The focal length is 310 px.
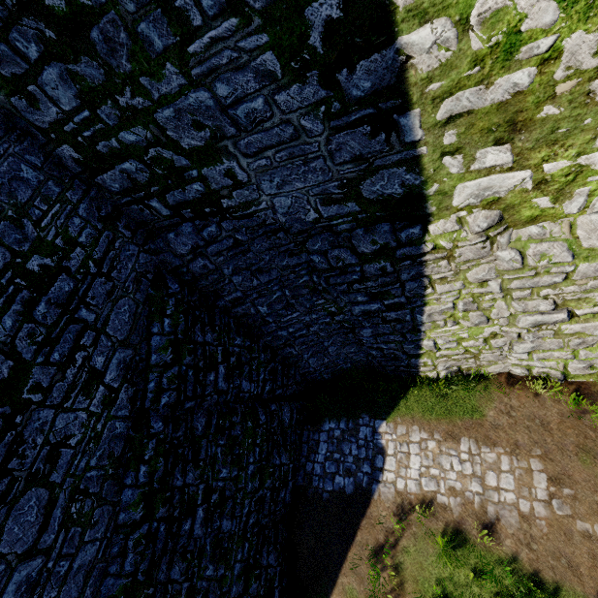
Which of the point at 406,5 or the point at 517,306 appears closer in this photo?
the point at 406,5

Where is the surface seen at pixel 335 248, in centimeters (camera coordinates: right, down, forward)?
(78, -106, 652)

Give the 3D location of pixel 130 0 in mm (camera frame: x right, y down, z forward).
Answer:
(-1878, -3328, 3420)

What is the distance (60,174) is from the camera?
5737mm

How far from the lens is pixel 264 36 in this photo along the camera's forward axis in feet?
11.5

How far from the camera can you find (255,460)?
855cm

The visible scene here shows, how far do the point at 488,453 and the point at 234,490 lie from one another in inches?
259

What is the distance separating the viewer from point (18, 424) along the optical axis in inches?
195

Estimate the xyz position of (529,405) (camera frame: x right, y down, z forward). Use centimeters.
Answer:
(597, 276, 803)

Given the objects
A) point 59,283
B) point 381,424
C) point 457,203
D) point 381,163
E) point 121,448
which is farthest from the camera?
point 381,424

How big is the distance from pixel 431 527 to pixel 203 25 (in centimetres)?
1073

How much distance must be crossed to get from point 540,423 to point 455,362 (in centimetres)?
232

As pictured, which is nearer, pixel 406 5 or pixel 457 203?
pixel 406 5

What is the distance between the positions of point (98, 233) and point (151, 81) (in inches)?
131

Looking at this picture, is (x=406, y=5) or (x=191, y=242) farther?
(x=191, y=242)

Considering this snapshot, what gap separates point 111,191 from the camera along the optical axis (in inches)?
246

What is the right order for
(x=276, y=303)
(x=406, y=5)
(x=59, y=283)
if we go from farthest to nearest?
1. (x=276, y=303)
2. (x=59, y=283)
3. (x=406, y=5)

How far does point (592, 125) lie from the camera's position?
379cm

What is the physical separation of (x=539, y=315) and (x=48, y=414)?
31.4 ft

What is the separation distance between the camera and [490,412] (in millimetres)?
8338

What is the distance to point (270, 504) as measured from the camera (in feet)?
29.1

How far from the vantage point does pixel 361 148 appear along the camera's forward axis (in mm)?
4562

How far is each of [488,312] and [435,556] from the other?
5942mm
